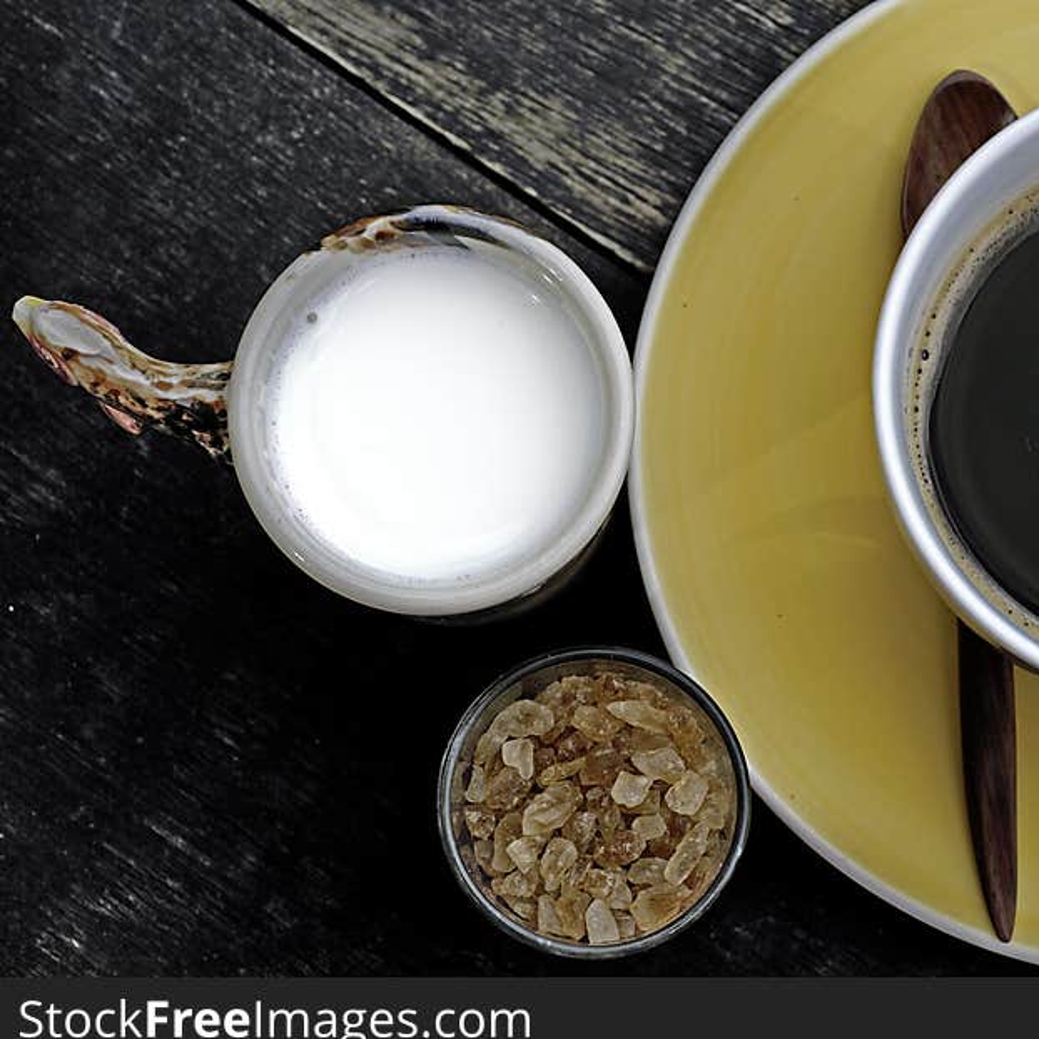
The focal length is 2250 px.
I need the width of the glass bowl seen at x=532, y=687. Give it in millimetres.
49 mm

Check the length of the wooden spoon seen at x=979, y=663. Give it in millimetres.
128 mm

